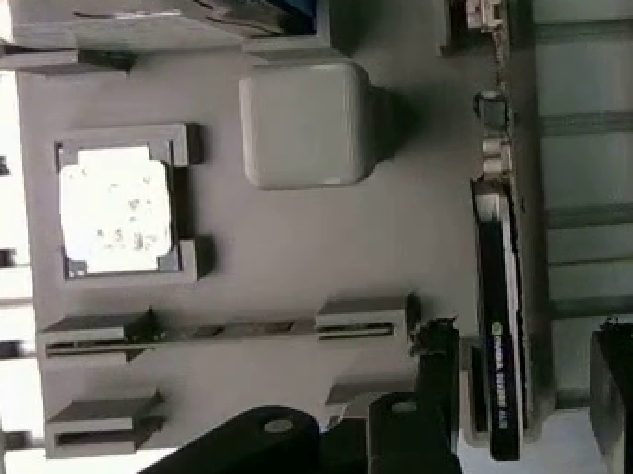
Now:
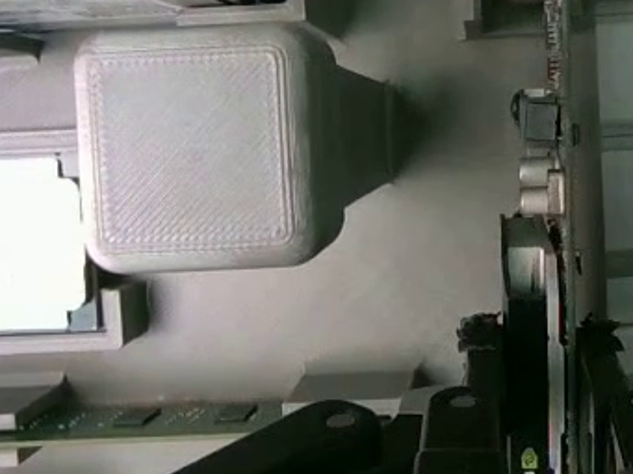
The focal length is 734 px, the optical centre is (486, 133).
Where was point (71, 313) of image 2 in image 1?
[159, 258]
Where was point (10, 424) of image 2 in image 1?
[120, 335]
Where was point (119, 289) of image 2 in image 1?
[194, 239]
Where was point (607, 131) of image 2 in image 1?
[545, 121]
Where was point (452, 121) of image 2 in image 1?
[432, 116]
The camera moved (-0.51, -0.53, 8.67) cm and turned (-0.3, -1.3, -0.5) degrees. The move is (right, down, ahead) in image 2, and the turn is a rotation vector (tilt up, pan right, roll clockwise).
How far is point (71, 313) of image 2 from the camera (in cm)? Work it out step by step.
In image 1: (159, 258)
Lens distortion: small
Corrected for the turn = (159, 258) rotated by (0.3, 1.3, 0.5) degrees = (178, 250)
Shift in x = 178 − 71 = 107 px
Pixels from centre = 178 − 486 = -308 px
Depth = (focal length × move right − pixels from centre × move ahead) ÷ shift = (734 × (-0.51) − (-308) × 8.67) ÷ 107 = (-374.34 − (-2670.36)) ÷ 107 = 2296.02 ÷ 107 = 21.5 cm
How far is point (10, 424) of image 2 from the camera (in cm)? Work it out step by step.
In image 1: (120, 335)
Lens distortion: too large to triangulate
Depth by eye ≈ 20.2 cm
